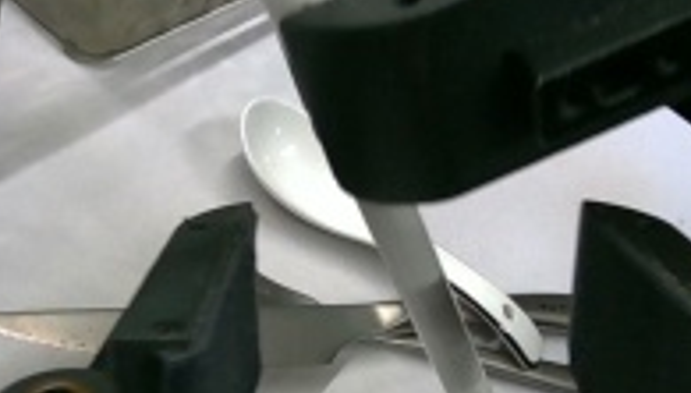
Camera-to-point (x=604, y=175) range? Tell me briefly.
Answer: Approximately 38.1cm.
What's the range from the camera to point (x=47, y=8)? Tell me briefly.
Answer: Somewhere near 27.1cm.
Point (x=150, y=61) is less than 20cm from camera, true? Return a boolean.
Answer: False
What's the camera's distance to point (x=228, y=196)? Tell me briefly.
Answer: I'd say 26.6cm.
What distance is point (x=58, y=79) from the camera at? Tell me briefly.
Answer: It's roughly 26.7cm from the lens.
